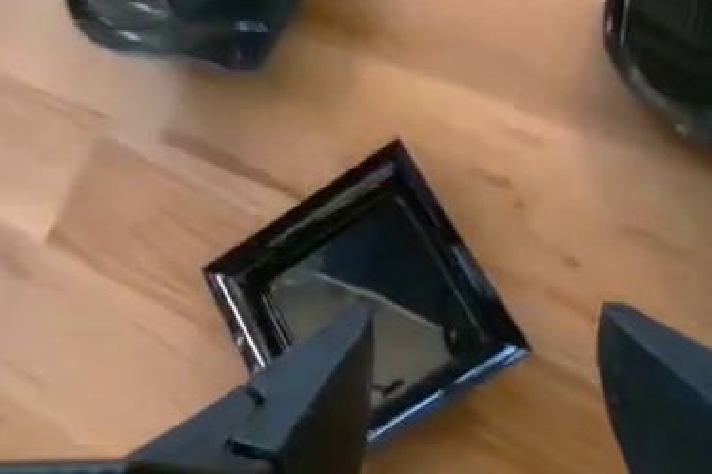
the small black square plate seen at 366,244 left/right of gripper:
Left.
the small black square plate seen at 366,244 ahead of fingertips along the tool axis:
2.2 in.
